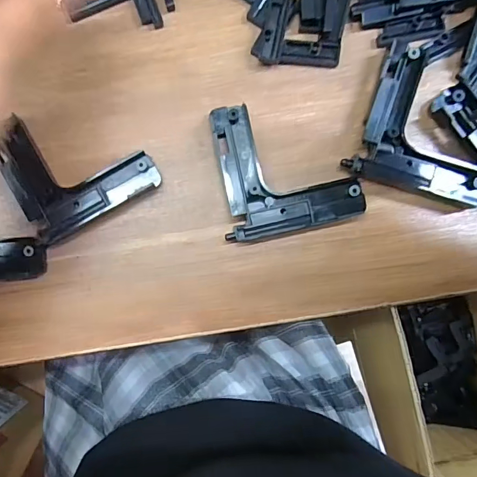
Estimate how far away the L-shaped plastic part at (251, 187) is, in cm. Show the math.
Opposite edges: (222, 184), (360, 184)
True size ≈ 7.6 cm
Apparent size = 360 - 222 = 138 px
Focal length ≈ 410 px
Distance = focal length × true size / apparent size = 410 × 7.6 / 138 = 22.6 cm
